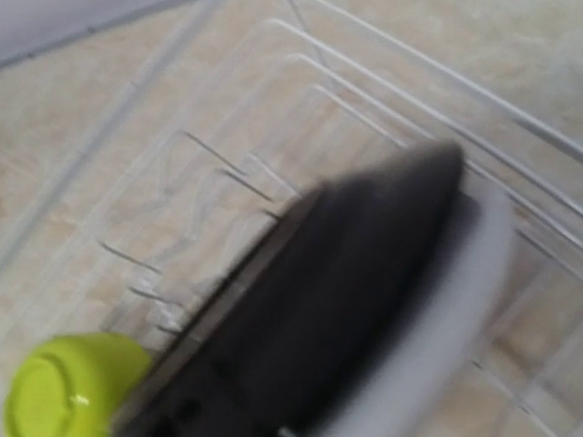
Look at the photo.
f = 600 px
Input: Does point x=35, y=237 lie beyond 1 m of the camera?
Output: No.
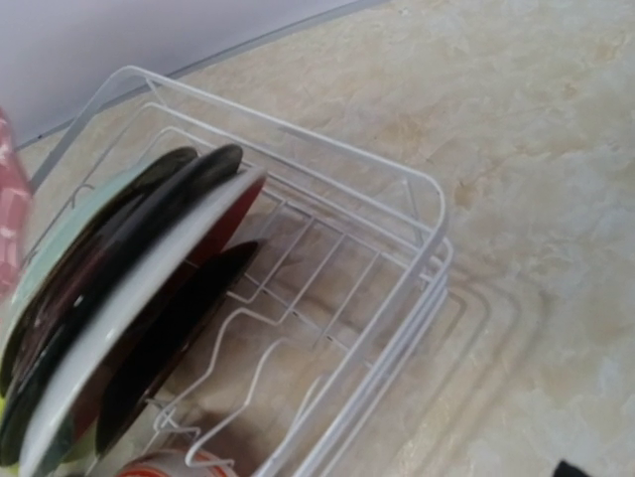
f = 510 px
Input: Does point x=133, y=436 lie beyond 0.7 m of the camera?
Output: No.
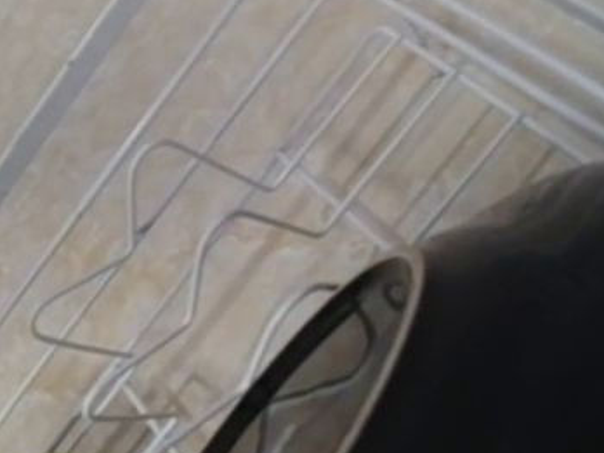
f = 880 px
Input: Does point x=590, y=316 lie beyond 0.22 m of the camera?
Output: No.
